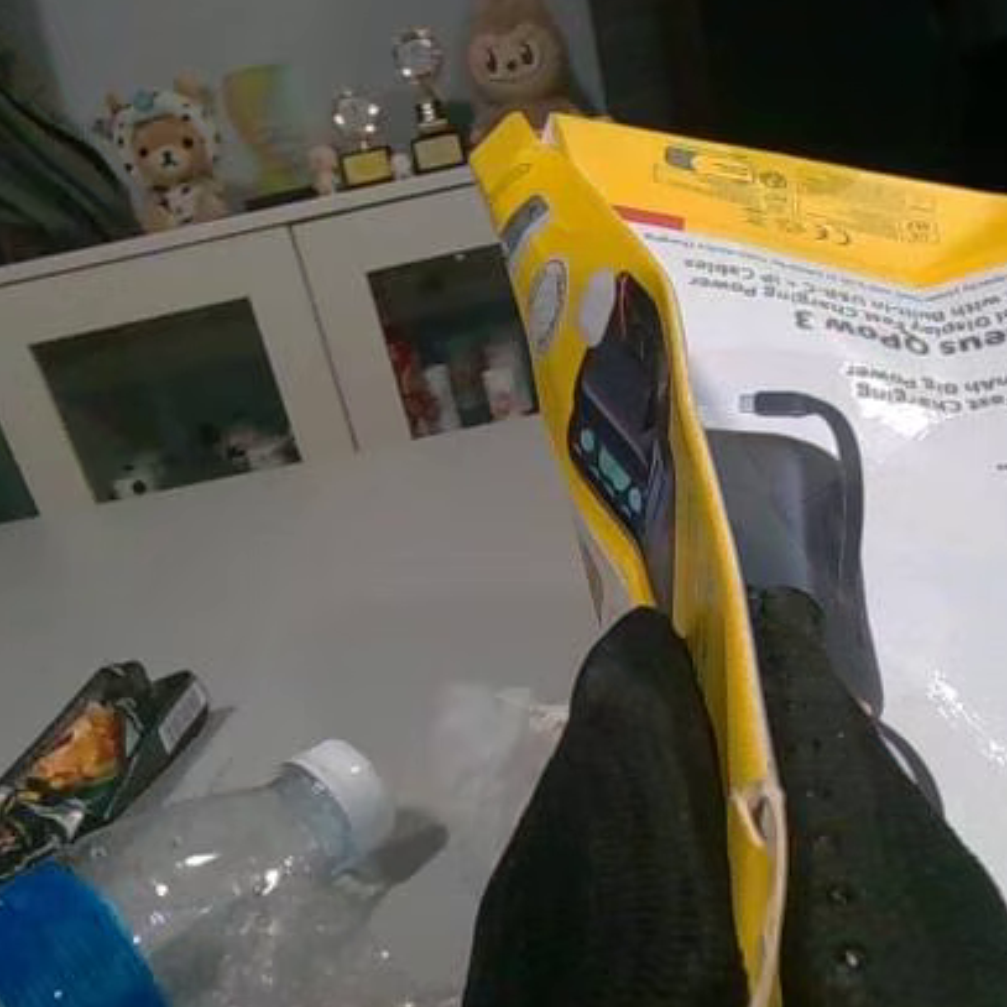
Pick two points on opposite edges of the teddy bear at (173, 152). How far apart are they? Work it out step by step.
Actual size ~ 12.0 cm
Endpoints: (123, 164), (220, 142)
Size in the image = sqrt((220 - 123)**2 + (164 - 142)**2) = 99 px
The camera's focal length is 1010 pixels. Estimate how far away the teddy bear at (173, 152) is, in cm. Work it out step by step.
Distance from the camera = focal length * actual size / size in the image = 1010 * 12.0 / 99 = 122.4 cm
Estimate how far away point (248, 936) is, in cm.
20.2
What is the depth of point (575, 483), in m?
0.131
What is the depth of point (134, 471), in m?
1.158
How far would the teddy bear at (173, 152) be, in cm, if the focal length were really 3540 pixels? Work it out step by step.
Distance from the camera = focal length * actual size / size in the image = 3540 * 12.0 / 99 = 429.1 cm
